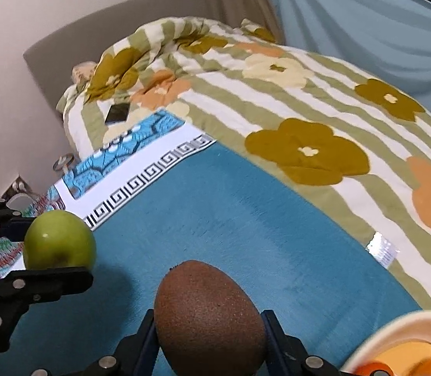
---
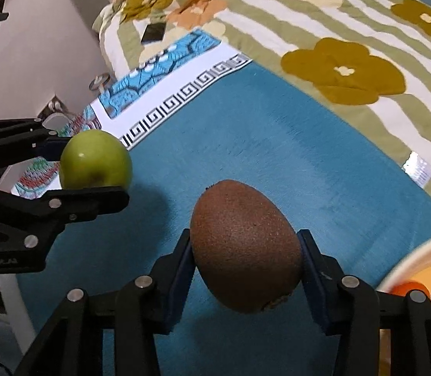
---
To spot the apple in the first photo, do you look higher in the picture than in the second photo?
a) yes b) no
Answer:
b)
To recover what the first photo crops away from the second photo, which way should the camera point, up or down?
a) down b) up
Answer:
a)
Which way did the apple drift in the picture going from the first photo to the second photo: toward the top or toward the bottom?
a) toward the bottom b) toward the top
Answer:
b)
